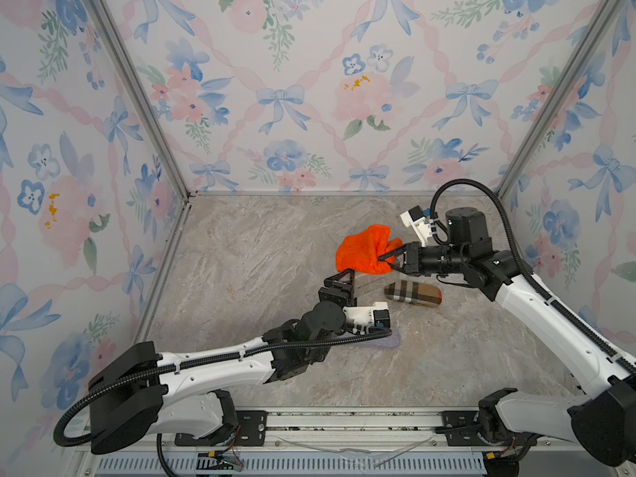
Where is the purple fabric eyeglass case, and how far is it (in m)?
(392, 342), 0.854 m
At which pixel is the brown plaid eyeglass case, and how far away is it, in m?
(416, 293), 0.940 m
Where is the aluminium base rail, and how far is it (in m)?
(360, 441), 0.745 m
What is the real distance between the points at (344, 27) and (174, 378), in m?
0.86
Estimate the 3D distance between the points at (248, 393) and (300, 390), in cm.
12.7
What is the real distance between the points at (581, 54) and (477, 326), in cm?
75.9
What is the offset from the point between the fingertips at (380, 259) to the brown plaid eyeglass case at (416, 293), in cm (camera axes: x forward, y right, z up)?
19.8, 13.7, -11.6
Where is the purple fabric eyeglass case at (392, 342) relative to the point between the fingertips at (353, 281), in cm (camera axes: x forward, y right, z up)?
9.4, 11.0, -17.2
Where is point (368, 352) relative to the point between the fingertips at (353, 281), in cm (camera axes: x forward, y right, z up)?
11.3, 5.1, -20.7
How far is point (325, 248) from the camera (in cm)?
108.3
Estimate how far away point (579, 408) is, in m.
0.48
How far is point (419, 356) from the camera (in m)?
0.86
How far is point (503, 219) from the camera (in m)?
0.56
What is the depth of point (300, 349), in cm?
59.1
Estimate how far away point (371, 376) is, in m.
0.84
